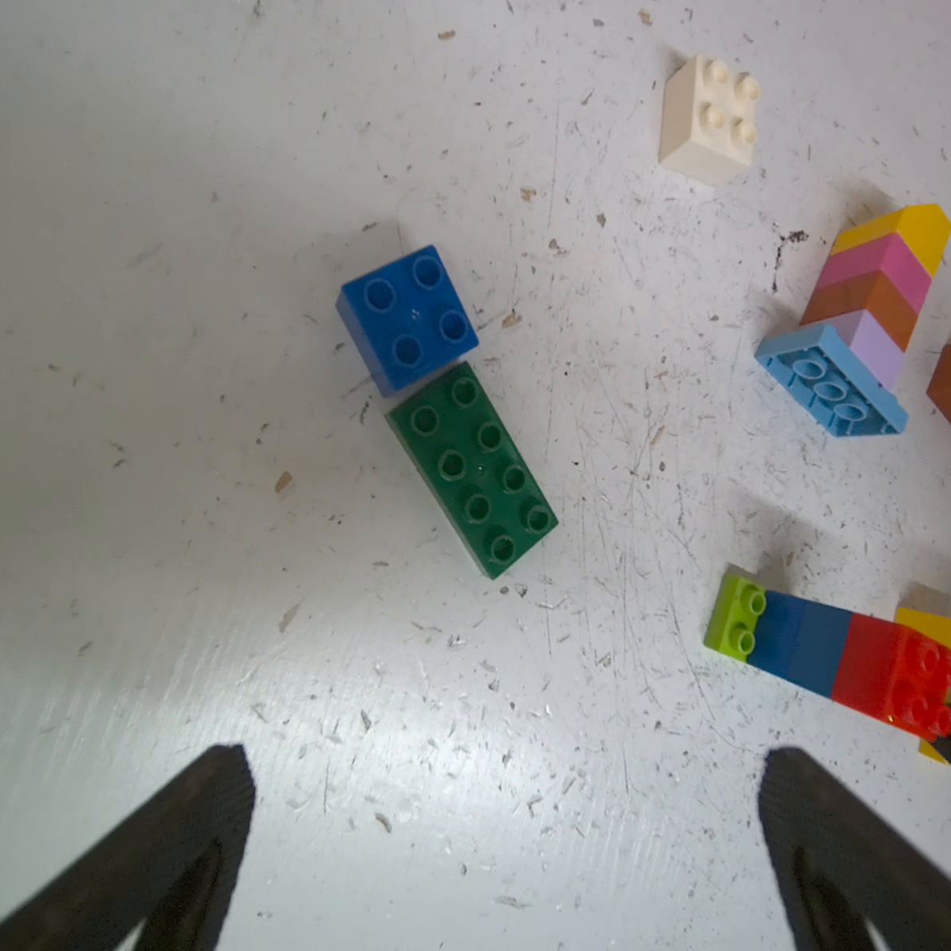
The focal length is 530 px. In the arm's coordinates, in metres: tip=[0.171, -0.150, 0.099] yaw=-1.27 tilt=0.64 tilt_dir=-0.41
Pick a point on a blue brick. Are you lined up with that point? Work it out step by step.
Blue brick: pixel (400, 308)
Where the gripper would land, going straight down: (388, 637)
Error right in the image ≈ -0.001 m
Error up in the image ≈ 0.097 m
Image right, in the arm's axes = (cos(yaw), sin(yaw)) = (cos(-1.27), sin(-1.27)) = (0.296, -0.955)
Image up, in the arm's axes = (-sin(yaw), cos(yaw)) = (0.955, 0.296)
Move = error right × image right + error up × image up = -0.001 × (0.296, -0.955) + 0.097 × (0.955, 0.296) = (0.092, 0.030) m
Target = tip + move = (0.171, -0.150) + (0.092, 0.030) = (0.263, -0.120) m
Length of the move = √(0.092² + 0.030²) = 0.097 m
Lined up (within 0.02 m)? 0.097 ≥ 0.02, so no
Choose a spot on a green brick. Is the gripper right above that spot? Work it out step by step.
Green brick: pixel (448, 424)
Where the gripper would land, going straight down: (388, 637)
Error right in the image ≈ 0.017 m
Error up in the image ≈ 0.066 m
Image right, in the arm's axes = (cos(yaw), sin(yaw)) = (cos(-1.27), sin(-1.27)) = (0.296, -0.955)
Image up, in the arm's axes = (-sin(yaw), cos(yaw)) = (0.955, 0.296)
Move = error right × image right + error up × image up = 0.017 × (0.296, -0.955) + 0.066 × (0.955, 0.296) = (0.068, 0.003) m
Target = tip + move = (0.171, -0.150) + (0.068, 0.003) = (0.239, -0.147) m
Length of the move = √(0.068² + 0.003²) = 0.068 m
Lined up (within 0.02 m)? 0.068 ≥ 0.02, so no
